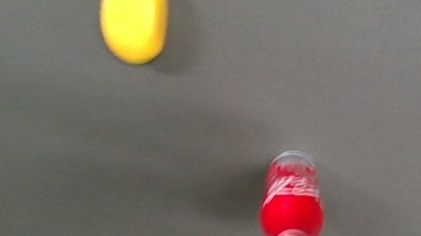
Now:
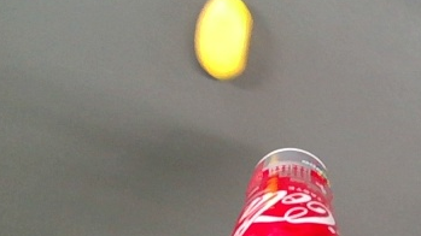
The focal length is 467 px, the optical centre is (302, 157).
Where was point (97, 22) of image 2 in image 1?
out of view
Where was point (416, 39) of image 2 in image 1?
[361, 6]
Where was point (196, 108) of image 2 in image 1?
[113, 100]
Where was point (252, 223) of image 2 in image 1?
moved
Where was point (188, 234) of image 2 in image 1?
out of view
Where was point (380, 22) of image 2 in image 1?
out of view
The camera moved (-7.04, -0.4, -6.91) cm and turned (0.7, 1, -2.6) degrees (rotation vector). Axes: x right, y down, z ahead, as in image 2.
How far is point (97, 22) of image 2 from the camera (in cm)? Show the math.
Match in image 1: out of view, so can't triangulate
Depth by eye ≈ 49.1 cm
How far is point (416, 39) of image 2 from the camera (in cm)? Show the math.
Match in image 1: (361, 6)
Lens distortion: small
Without the rotation = (361, 6) rotated by (-0.7, -1, 2.6) degrees = (359, 15)
Shift in x = 359 - 416 = -57 px
Pixels from centre = 359 - 302 = 57 px
Depth = (focal length × move right - pixels from centre × move ahead) / shift = (467 × (-7.04) - 57 × (-6.91)) / (-57) = (-3287.68 - (-393.87)) / (-57) = -2893.81 / (-57) = 50.8 cm
